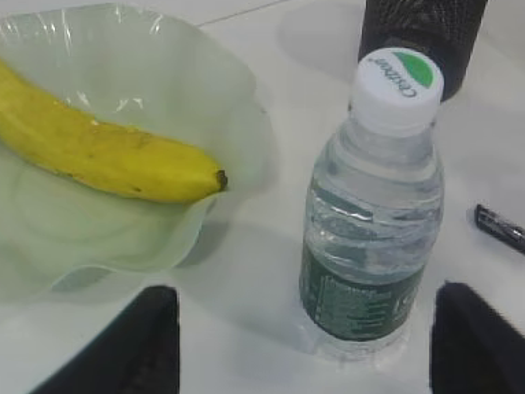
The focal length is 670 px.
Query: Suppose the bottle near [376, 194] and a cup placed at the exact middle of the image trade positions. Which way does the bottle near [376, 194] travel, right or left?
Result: left
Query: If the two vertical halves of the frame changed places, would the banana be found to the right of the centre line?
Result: yes
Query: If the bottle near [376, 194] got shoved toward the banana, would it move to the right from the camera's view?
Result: no
